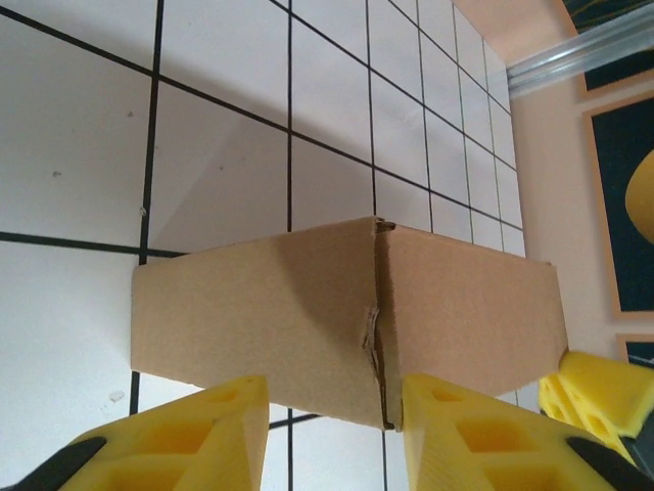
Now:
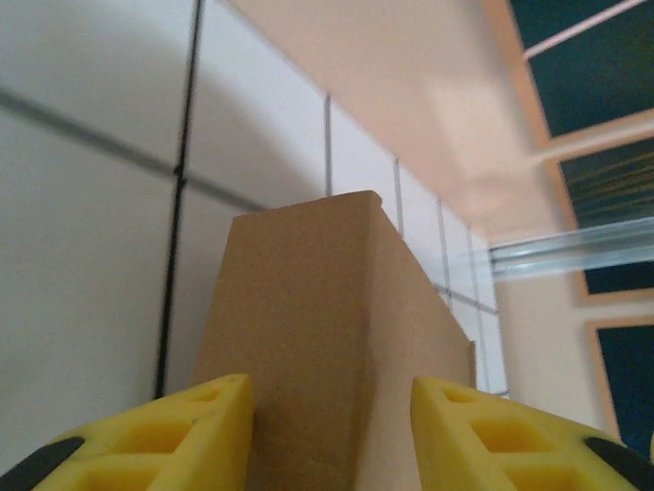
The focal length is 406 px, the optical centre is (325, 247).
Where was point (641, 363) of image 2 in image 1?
[624, 134]
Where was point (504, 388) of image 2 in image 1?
[513, 165]
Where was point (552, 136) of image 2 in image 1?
out of view
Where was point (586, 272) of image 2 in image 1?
[586, 73]
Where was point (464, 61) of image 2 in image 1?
out of view
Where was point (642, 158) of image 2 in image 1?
out of view
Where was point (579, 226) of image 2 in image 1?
[580, 32]
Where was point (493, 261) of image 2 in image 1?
[508, 79]
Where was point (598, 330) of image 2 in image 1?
[593, 117]
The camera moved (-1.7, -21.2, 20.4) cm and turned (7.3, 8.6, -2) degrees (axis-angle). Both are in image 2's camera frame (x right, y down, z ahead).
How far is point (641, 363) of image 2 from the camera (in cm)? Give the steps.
In image 1: (624, 134)
Lens distortion: small
Corrected for the turn = (624, 134) rotated by (-7.3, -8.6, 2) degrees = (536, 204)
Shift in y = 204 - 363 = -159 px
Pixels from centre = 204 - 247 = -43 px
Depth = (focal length * move down - pixels from centre * move ahead) / shift = (406 * (-21.2) - (-43) * 20.4) / (-159) = (-8607.2 - (-877.2)) / (-159) = -7730 / (-159) = 48.6 cm
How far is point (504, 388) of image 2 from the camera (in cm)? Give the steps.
In image 1: (513, 165)
Lens distortion: small
Corrected for the turn = (513, 165) rotated by (-7.3, -8.6, 2) degrees = (443, 226)
Shift in y = 226 - 388 = -162 px
Pixels from centre = 226 - 247 = -21 px
Depth = (focal length * move down - pixels from centre * move ahead) / shift = (406 * (-21.2) - (-21) * 20.4) / (-162) = (-8607.2 - (-428.4)) / (-162) = -8178.8 / (-162) = 50.5 cm
